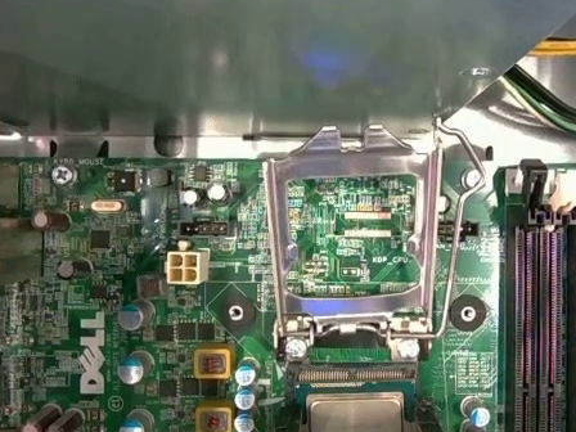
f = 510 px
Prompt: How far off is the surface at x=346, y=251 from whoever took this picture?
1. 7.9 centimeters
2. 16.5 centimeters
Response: 2. 16.5 centimeters

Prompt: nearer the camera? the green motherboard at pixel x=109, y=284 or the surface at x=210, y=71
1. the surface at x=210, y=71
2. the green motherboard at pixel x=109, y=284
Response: 1. the surface at x=210, y=71

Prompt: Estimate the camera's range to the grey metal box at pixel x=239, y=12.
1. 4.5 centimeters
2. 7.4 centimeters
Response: 2. 7.4 centimeters

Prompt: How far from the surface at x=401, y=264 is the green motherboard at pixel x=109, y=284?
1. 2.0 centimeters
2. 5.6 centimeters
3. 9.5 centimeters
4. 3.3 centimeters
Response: 3. 9.5 centimeters

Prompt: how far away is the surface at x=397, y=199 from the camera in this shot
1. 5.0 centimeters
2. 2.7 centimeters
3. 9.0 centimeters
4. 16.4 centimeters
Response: 4. 16.4 centimeters

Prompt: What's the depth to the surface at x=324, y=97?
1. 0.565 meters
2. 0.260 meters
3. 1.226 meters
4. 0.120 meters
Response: 4. 0.120 meters

